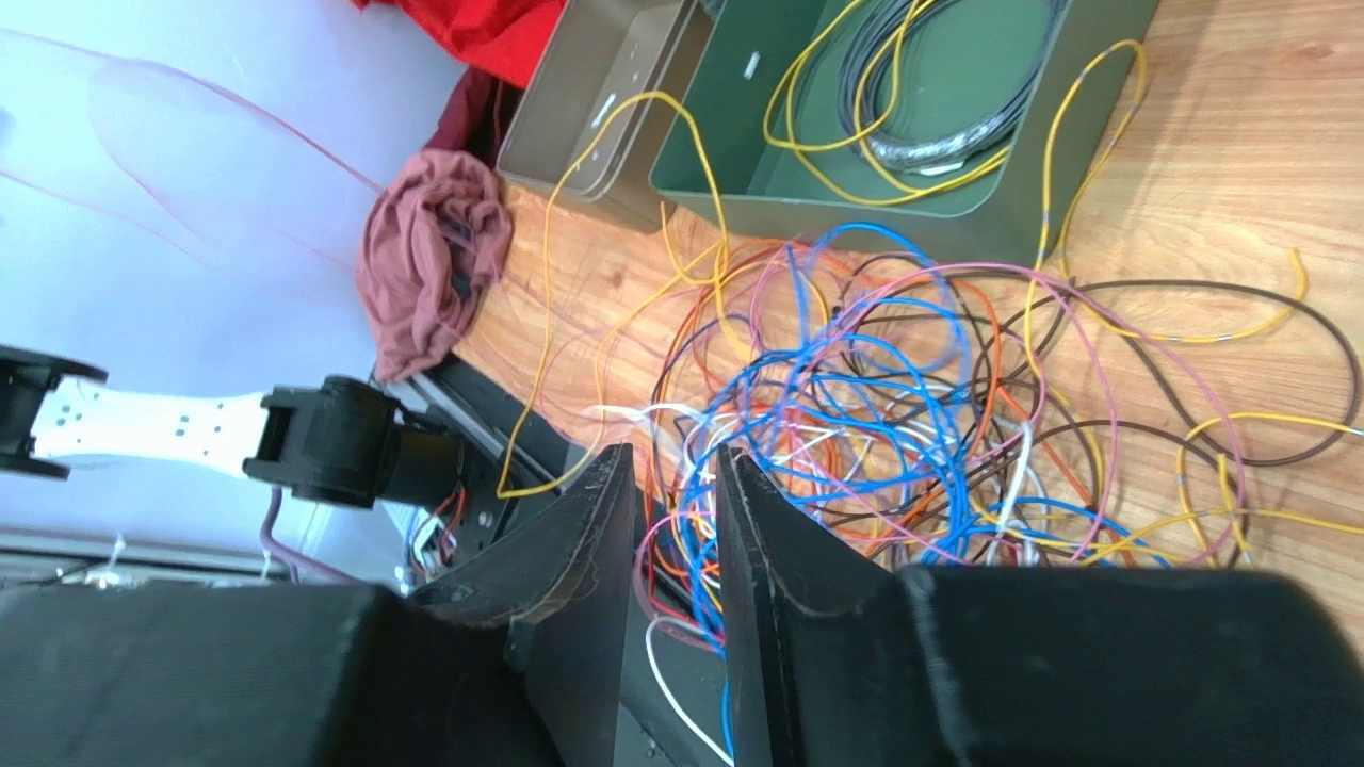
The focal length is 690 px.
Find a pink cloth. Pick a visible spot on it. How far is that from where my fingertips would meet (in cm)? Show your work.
Where the fingertips would meet: at (670, 460), depth ≈ 14.9 cm
Pink cloth: at (438, 227), depth ≈ 63.5 cm
Forward = object depth − fingertip depth = 63.5 − 14.9 = 48.6 cm
Right of the fingertips ≈ -21.7 cm
Down from the fingertips ≈ -16.0 cm
Total distance = √(forward² + right² + down²) = √(48.6² + (-21.7)² + (-16.0)²) = 55.6 cm
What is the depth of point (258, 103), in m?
0.68
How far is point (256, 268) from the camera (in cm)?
72.6
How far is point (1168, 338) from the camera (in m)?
0.24
